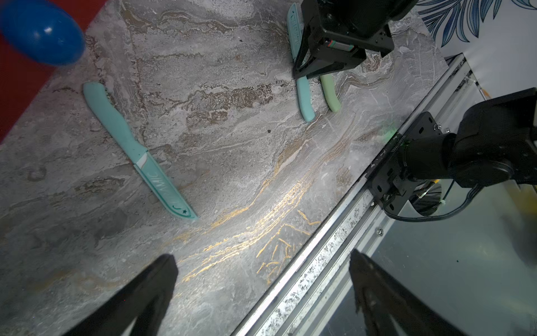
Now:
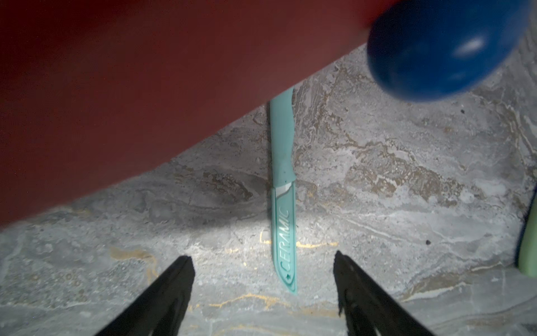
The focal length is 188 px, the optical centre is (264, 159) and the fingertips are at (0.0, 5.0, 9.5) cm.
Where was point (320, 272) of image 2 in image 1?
[209, 195]
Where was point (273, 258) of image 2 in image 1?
[166, 207]
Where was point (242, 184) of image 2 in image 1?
[112, 177]
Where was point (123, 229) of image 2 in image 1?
[32, 267]
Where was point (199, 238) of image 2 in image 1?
[102, 233]
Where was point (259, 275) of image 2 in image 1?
[165, 225]
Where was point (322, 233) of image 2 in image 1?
[194, 170]
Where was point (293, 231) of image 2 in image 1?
[168, 182]
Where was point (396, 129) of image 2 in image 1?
[203, 76]
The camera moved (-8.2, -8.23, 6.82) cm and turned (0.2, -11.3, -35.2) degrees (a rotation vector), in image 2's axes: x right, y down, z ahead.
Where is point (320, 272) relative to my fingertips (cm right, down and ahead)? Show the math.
In image 1: (209, 195)
Lens distortion: small
With the camera's turn undone = (209, 195) rotated by (-0.2, 11.3, 35.2) degrees = (235, 168)
Disparity in y = 168 - 272 = -104 px
Pixels from centre = 168 - 159 = 9 px
Depth = (focal length * move down - pixels from centre * move ahead) / disparity = (188 * (-8.23) - 9 * 6.82) / (-104) = (-1547.24 - 61.38) / (-104) = -1608.62 / (-104) = 15.5 cm
Right of the camera ≈ 4.6 cm
Down from the camera ≈ 8.8 cm
From the fingertips = (right, down, depth) - fingertips = (4.6, 8.8, 15.5) - (0.0, 5.0, 9.5) = (4.6, 3.8, 6.0) cm
Is that point where the fingertips would close? no
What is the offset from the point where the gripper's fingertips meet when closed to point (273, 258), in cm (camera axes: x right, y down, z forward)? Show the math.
In image 1: (166, 207)
Lens distortion: small
With the camera's turn undone = (166, 207) rotated by (-0.2, 11.3, 35.2) degrees = (199, 154)
Disparity in y = 154 - 258 = -104 px
Pixels from centre = 154 - 159 = -5 px
Depth = (focal length * move down - pixels from centre * move ahead) / disparity = (188 * (-8.23) - (-5) * 6.82) / (-104) = (-1547.24 - (-34.1)) / (-104) = -1513.14 / (-104) = 14.5 cm
Right of the camera ≈ 0.7 cm
Down from the camera ≈ 7.2 cm
From the fingertips = (right, down, depth) - fingertips = (0.7, 7.2, 14.5) - (0.0, 5.0, 9.5) = (0.7, 2.2, 5.0) cm
Is that point where the fingertips would close? no
